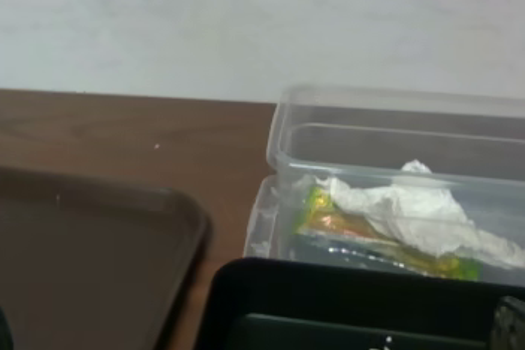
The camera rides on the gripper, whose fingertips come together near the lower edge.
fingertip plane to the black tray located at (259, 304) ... 17.7 cm
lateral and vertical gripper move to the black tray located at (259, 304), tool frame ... right: 1.2 cm and down: 14.0 cm
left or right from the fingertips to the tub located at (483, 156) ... right
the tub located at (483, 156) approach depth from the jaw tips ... 28.7 cm
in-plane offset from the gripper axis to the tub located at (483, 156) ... right: 19.4 cm and down: 8.3 cm
